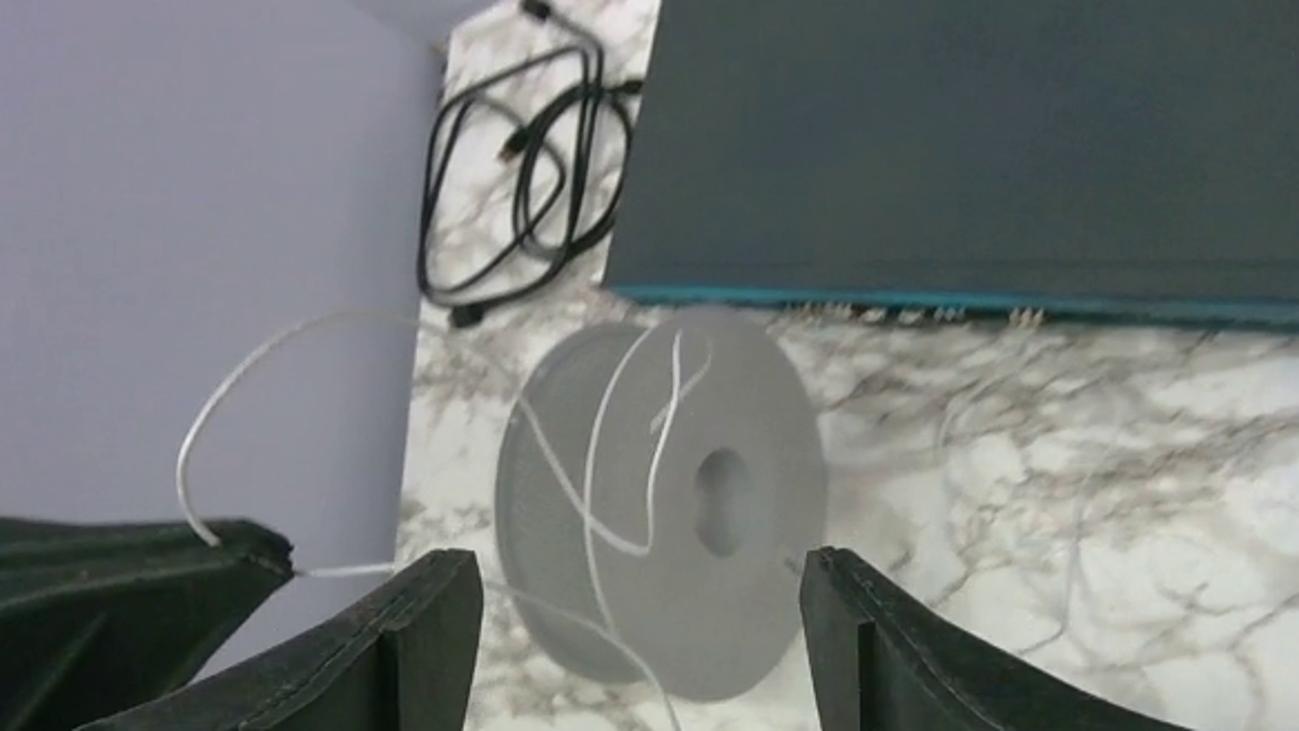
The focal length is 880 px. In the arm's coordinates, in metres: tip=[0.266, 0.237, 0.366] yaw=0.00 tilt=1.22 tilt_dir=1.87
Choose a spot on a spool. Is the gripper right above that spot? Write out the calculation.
Spool: at (702, 607)
Spot straight below the gripper: (1132, 632)
Offset right in the image ≈ -0.166 m
Offset up in the image ≈ 0.016 m
Image right, in the arm's axes = (cos(yaw), sin(yaw)) = (cos(0.00), sin(0.00)) = (1.000, 0.000)
Image up, in the arm's axes = (-sin(yaw), cos(yaw)) = (0.000, 1.000)
Move = offset right × image right + offset up × image up = -0.166 × (1.000, 0.000) + 0.016 × (0.000, 1.000) = (-0.166, 0.016) m
Target = tip + move = (0.266, 0.237) + (-0.166, 0.016) = (0.100, 0.253) m
Length of the move = √((-0.166)² + 0.016²) = 0.167 m
Lined up (within 0.02 m)? 0.167 ≥ 0.02, so no
